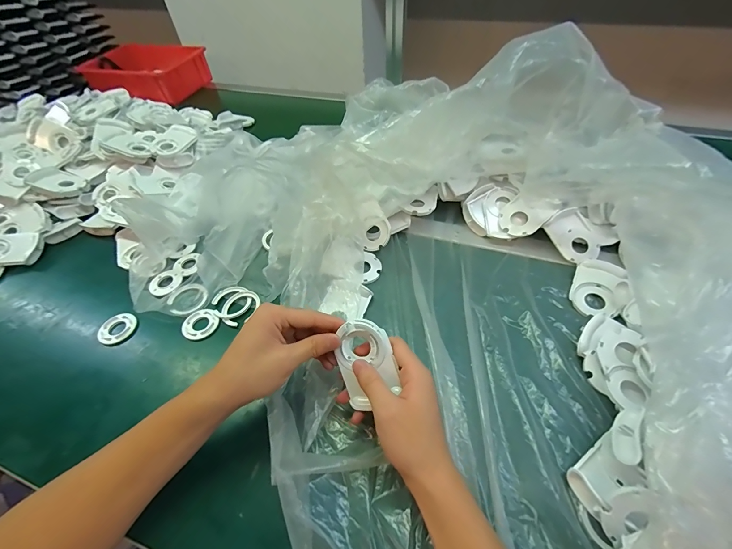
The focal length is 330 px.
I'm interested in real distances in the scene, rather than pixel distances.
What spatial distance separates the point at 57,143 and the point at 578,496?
97.2 cm

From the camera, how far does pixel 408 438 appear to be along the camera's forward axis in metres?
0.258

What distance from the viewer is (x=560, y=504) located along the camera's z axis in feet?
0.895

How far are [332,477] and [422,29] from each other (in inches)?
72.83

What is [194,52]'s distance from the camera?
0.975m

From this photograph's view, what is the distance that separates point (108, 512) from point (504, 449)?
1.088 feet

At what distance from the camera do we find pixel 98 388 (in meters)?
0.377

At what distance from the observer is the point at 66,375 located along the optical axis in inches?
15.27

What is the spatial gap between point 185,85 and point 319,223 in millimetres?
879

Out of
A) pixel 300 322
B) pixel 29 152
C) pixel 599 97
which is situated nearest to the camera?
pixel 300 322

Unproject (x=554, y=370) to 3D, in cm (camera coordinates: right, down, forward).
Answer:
(20.6, 10.5, 36.4)

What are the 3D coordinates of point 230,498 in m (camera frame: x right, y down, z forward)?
(-0.122, 0.202, 0.301)

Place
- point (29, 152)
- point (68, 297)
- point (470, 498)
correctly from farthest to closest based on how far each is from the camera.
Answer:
point (29, 152) → point (68, 297) → point (470, 498)

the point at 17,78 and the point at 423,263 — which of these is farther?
the point at 17,78

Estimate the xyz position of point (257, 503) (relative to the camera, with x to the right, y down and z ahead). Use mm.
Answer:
(-97, 204, 297)

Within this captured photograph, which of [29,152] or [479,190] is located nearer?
[479,190]

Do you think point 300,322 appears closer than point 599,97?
Yes

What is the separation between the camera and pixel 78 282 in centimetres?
49.1

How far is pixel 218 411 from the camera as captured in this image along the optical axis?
27.7 cm

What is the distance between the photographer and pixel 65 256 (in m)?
0.536

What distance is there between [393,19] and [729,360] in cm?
83.9

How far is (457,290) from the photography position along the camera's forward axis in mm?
433

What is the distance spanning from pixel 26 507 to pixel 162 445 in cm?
10.5
